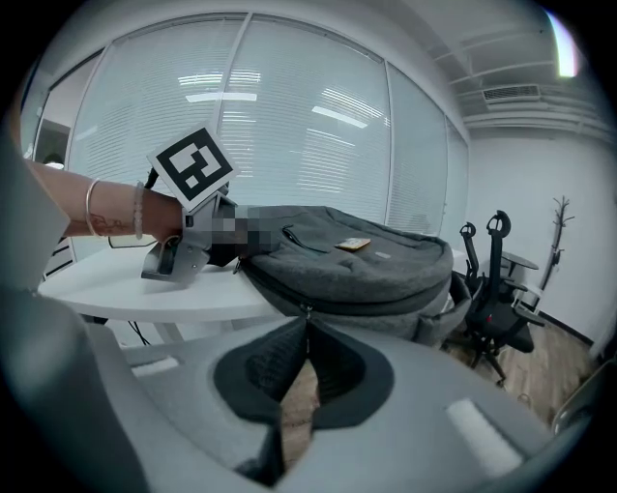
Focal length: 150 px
Hey, which is nearer the camera, the point at [388, 126] or the point at [255, 291]? Tell me briefly. Going with the point at [255, 291].
The point at [200, 287] further away than the point at [233, 275]? (Y/N) N
What distance is there between the point at [361, 183] and the point at [200, 287]? Round it. Tell me briefly. 38 in
Depth to the point at [281, 296], please. Round it. Tell me briefly. Close to 5 in.
